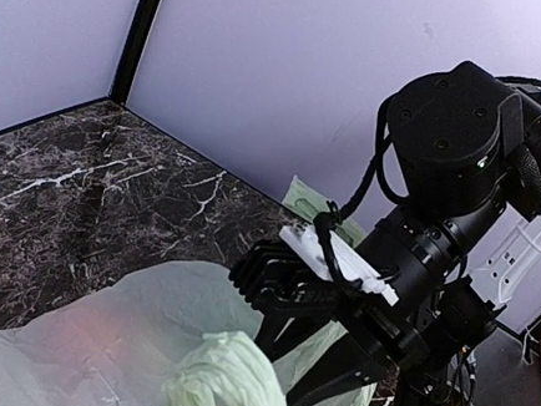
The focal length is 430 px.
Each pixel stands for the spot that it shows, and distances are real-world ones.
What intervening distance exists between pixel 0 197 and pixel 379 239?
48.2 centimetres

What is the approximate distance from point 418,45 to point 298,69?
21.6 cm

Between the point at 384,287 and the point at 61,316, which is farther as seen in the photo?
the point at 61,316

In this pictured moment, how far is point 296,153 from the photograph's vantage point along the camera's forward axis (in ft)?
2.63

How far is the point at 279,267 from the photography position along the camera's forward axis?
18.2cm

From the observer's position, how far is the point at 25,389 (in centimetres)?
22.7

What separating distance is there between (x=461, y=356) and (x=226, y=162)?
0.57m

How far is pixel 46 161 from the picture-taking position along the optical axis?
58.5 centimetres

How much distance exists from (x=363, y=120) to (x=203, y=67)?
1.077 feet

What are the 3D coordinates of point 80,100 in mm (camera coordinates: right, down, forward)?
(-379, -208, 783)

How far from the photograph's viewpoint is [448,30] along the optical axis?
619 mm

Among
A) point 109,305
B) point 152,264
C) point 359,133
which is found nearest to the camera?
point 109,305

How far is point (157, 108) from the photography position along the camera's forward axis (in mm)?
888

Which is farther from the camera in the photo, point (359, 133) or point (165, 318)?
point (359, 133)

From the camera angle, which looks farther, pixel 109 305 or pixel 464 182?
pixel 109 305

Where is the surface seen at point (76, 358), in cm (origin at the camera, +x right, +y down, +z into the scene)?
(-14.3, 11.4, 28.0)

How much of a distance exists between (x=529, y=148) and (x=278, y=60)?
0.57 metres

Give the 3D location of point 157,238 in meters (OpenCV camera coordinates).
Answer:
(-0.153, 0.048, 0.566)

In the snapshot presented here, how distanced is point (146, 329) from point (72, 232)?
8.69 inches

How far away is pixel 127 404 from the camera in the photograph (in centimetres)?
26.1

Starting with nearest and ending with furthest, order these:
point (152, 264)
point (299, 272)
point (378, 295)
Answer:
point (299, 272), point (378, 295), point (152, 264)

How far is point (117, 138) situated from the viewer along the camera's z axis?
71.9 cm

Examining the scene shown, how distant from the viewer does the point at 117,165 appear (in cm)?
65.5
